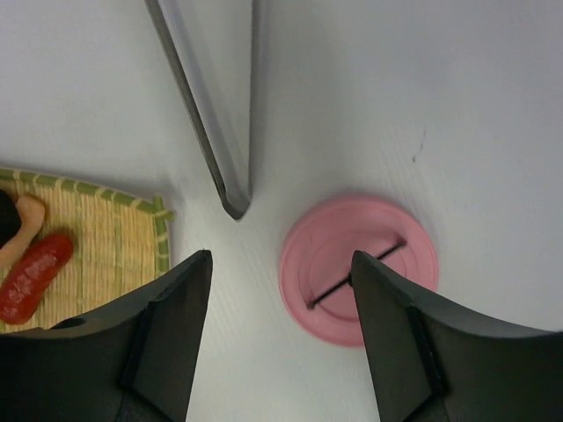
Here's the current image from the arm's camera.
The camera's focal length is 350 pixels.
Q1. Distance from the surface at (x=173, y=97) to the red sausage seen at (x=33, y=276)? Give it in centimeters. Tell me briefly.
A1. Roughly 17.3 centimeters.

Q2. Distance from the pink lid seen at (x=339, y=242) to the square bamboo mat seen at (x=88, y=230)? Give it in centimeters. Tell me briefly.
A2. Roughly 19.9 centimeters.

Q3. Distance from the surface at (x=536, y=292) to the surface at (x=248, y=373)? Give it in centimeters. Tell me briefly.
A3. Roughly 25.3 centimeters.

Q4. Distance from the surface at (x=201, y=327) to the surface at (x=74, y=169)? Give it in centimeters. Tell me briefly.
A4. Roughly 20.7 centimeters.

Q5. Distance from the surface at (x=546, y=59) to the surface at (x=466, y=217)? Give it in centimeters. Tell me briefly.
A5. Roughly 12.2 centimeters.

